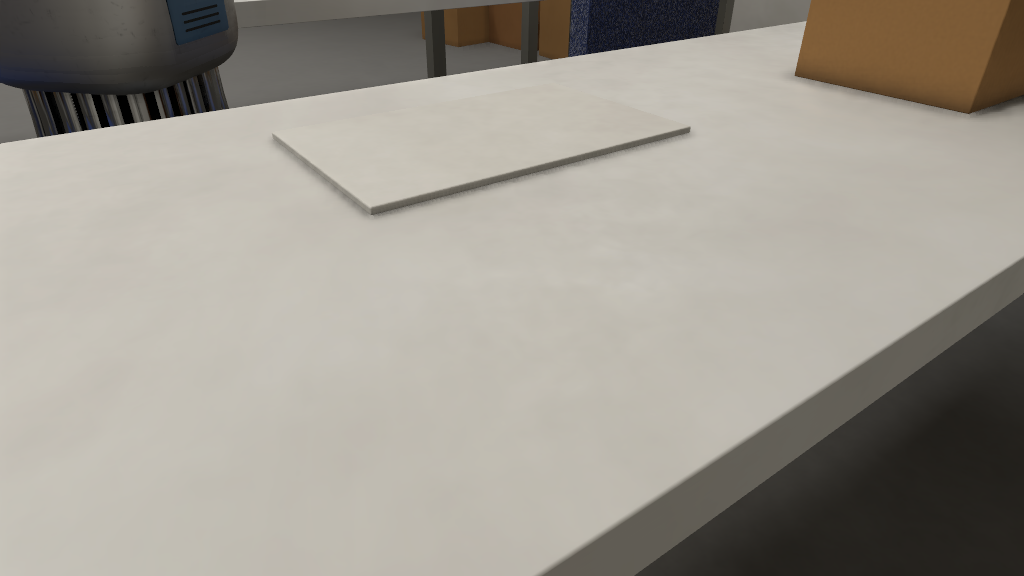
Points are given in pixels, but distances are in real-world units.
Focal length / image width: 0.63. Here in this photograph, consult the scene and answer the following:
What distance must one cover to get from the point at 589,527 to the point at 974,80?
83.7cm

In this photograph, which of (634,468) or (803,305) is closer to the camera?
(634,468)

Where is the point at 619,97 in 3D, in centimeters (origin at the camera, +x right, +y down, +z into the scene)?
(14.5, -25.8, 88.3)

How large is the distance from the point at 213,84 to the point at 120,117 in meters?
0.21

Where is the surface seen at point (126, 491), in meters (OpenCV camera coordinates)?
(-0.173, 0.091, 0.293)

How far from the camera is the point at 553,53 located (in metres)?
4.60

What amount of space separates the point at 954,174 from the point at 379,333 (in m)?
0.59

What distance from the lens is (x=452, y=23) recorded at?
4936mm

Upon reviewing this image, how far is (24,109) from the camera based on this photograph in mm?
3458

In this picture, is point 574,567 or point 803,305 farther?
point 803,305

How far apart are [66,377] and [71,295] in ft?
0.32

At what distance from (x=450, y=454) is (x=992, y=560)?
1.25 metres

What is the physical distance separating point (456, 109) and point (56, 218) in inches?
17.06

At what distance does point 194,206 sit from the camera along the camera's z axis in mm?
563

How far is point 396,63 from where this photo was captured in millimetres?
4483

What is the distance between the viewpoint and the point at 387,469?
12.04 inches

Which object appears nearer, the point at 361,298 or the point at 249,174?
the point at 361,298

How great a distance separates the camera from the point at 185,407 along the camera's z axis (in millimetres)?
342

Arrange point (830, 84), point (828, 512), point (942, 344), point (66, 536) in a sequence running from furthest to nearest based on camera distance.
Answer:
point (828, 512) > point (830, 84) > point (942, 344) > point (66, 536)

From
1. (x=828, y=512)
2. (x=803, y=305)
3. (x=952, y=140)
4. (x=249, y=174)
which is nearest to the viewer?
(x=803, y=305)

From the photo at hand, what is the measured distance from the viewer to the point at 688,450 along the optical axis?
318 millimetres

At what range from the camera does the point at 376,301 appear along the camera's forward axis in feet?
1.42

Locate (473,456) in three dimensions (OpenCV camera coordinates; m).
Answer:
(-0.018, 0.081, 0.313)
